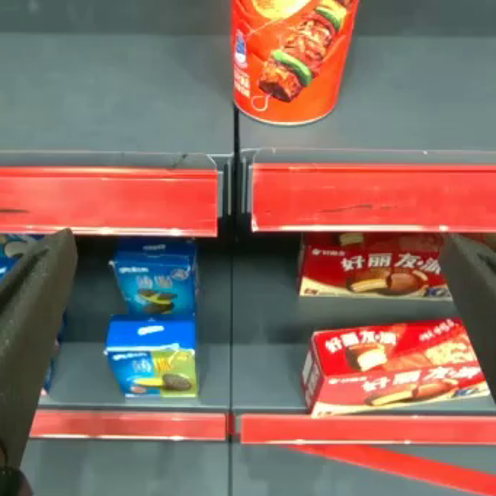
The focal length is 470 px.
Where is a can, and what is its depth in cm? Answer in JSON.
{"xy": [293, 34], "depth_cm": 24.2}
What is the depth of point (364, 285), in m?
0.68
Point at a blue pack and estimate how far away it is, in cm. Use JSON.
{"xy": [153, 264], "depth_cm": 57.2}
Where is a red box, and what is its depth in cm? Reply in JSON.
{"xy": [380, 368], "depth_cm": 51.4}
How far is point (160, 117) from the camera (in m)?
0.29
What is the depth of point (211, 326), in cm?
67.0
